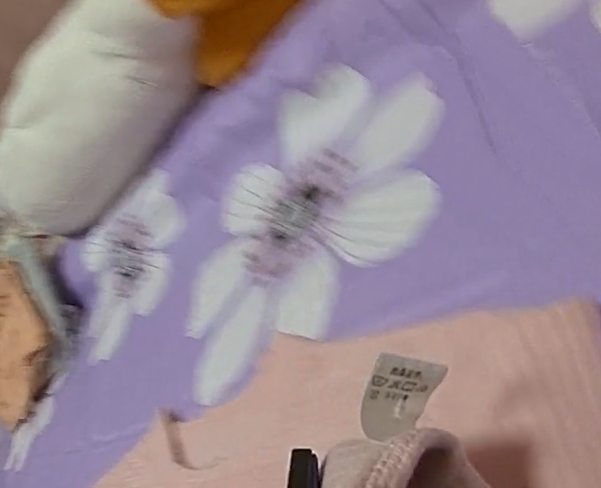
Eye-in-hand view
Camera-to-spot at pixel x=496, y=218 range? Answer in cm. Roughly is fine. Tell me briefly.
Estimated at 22 centimeters.
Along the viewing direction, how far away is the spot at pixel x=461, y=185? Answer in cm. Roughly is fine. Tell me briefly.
25 centimeters or so.
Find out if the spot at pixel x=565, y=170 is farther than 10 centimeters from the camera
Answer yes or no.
Yes.
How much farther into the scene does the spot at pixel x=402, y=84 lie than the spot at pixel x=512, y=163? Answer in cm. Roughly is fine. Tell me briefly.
The spot at pixel x=402, y=84 is farther by 12 centimeters.
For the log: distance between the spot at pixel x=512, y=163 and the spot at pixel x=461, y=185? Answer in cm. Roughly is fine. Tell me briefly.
They're about 3 centimeters apart.
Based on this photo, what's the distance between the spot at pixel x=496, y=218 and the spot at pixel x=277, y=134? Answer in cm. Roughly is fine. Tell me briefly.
Straight line: 26 centimeters.
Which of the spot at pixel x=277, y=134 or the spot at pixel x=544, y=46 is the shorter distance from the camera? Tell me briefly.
Looks like the spot at pixel x=544, y=46.
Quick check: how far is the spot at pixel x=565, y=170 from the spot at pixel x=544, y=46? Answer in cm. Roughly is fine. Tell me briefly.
The distance is about 11 centimeters.
